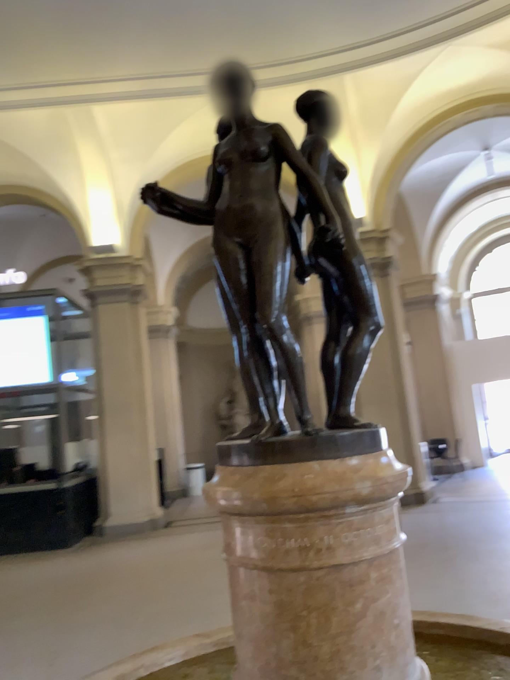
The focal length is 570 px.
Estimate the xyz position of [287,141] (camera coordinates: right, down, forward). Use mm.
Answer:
(80, -509, 1474)

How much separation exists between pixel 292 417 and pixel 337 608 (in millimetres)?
431

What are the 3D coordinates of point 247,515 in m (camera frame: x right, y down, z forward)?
(-0.02, 0.41, 1.33)

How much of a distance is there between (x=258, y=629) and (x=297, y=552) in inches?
8.2

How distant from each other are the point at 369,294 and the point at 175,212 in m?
0.57

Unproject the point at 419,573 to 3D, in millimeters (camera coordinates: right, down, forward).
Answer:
(796, 1147, 2779)

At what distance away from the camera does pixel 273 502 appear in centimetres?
127

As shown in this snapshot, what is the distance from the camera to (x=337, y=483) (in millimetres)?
1267

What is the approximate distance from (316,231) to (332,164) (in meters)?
0.19

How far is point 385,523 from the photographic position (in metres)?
1.35

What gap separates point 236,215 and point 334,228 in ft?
0.90

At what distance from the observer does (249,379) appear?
1532 millimetres

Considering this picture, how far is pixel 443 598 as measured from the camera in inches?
92.8

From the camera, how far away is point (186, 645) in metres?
2.23

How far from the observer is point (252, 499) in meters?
1.29

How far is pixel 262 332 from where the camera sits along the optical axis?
138cm

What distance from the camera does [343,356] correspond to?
152cm

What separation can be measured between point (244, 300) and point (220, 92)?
0.55m
